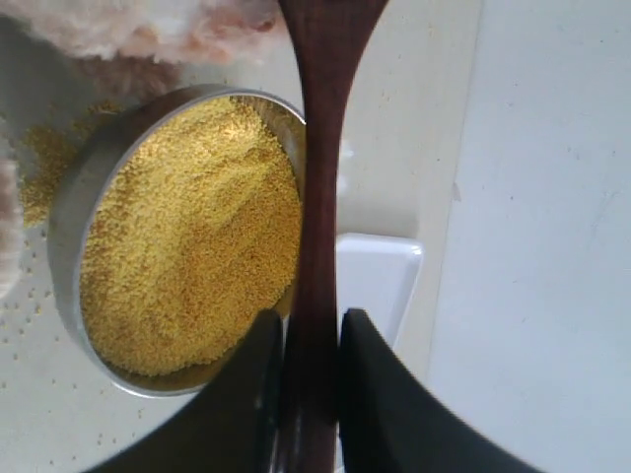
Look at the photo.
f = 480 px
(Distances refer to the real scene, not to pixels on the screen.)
Q: Between the point at column 426, row 268 and the point at column 356, row 134, what's the distance?
A: 25.4 cm
Q: Between the point at column 51, row 426 and the point at column 168, row 288, what's the distance?
A: 10.3 cm
Q: Between the point at column 107, row 335 and the point at column 316, row 299, what's the distance?
A: 13.2 cm
